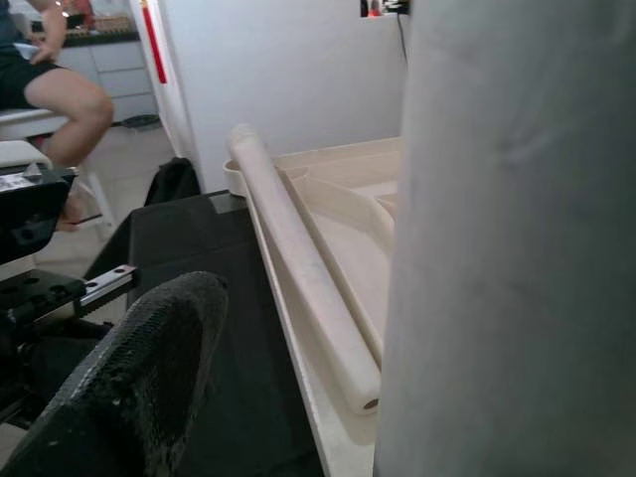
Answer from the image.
What's the z-distance of pixel (373, 354) from the camera in mm? Reply in plain English. Somewhere near 268 mm.
Quick one: depth of pixel (274, 197) in mm? Reply in plain English. Around 402 mm.
I'm checking: pixel (31, 201) further than 100 mm from the camera? Yes
Estimate the camera's range to pixel (139, 389). Use mm. Reply in plain English. I'd estimate 63 mm.
What is the depth value of pixel (167, 38) in mm? Reply in plain English. Looks like 867 mm.
What is the true 3D distance from pixel (167, 38) to pixel (31, 201) in mm? Reply in plain English. They're about 814 mm apart.
Estimate, in the real 3D scene, the distance from pixel (139, 389) to pixel (516, 164). Use mm. Reply in plain English. Close to 66 mm.
how far is pixel (270, 213) from pixel (274, 197) in real life
Use mm. Reply in plain English. Best guess: 28 mm.
